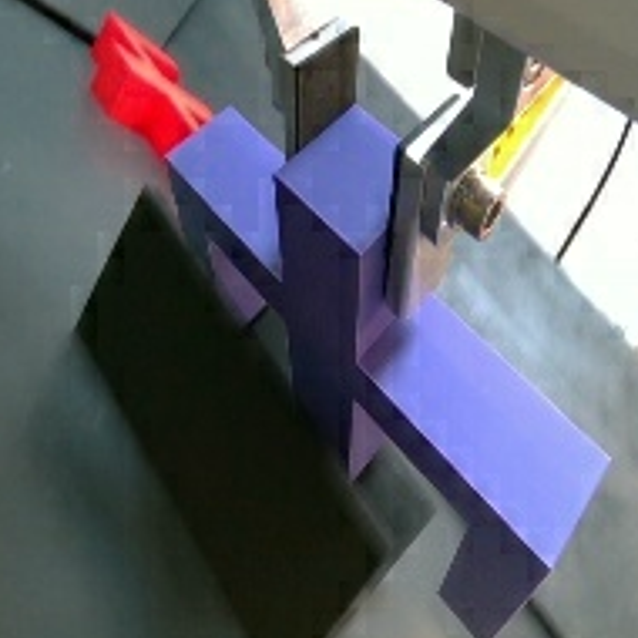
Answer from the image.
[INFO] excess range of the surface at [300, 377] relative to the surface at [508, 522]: 4.8cm.
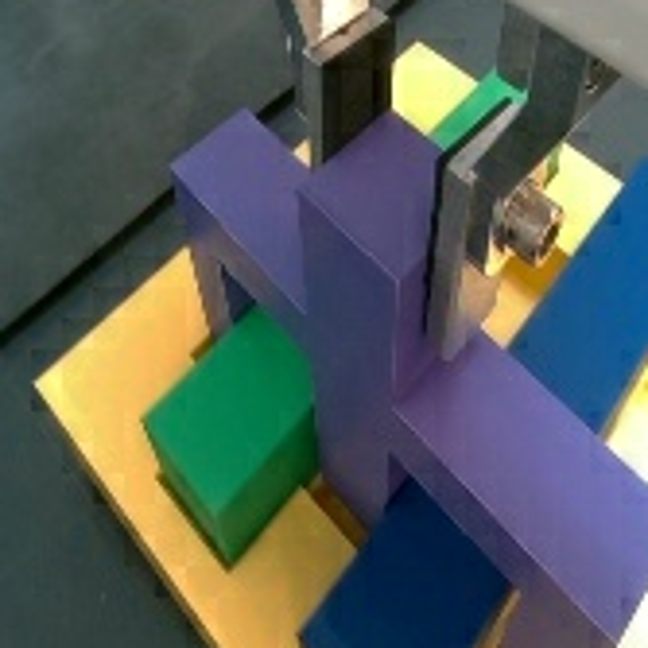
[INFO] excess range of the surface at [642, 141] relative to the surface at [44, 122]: 5.0cm.
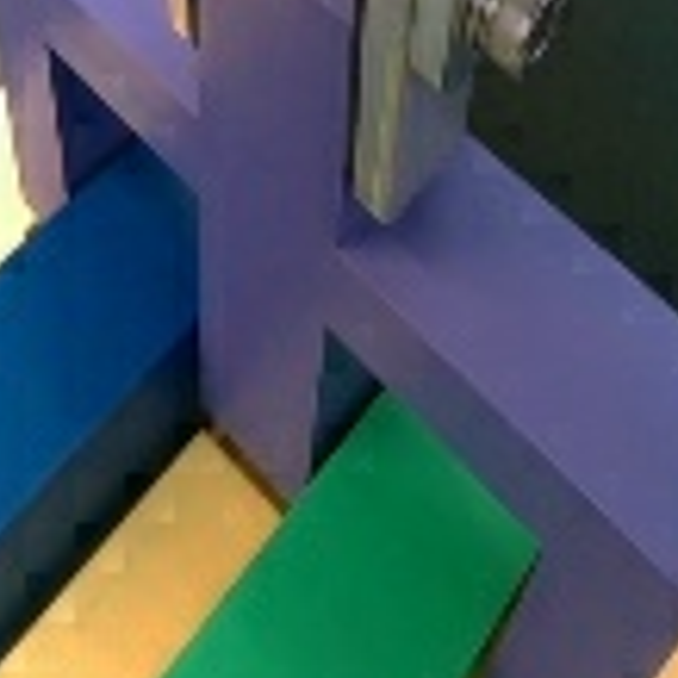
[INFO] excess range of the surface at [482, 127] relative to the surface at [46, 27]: 14.8cm.
